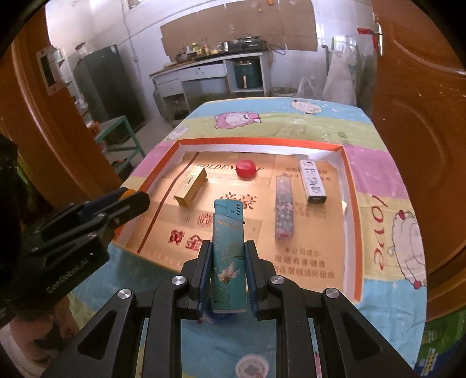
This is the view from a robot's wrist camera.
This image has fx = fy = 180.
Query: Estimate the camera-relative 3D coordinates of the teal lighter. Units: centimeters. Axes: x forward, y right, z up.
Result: (10.6, -0.1, -5.1)
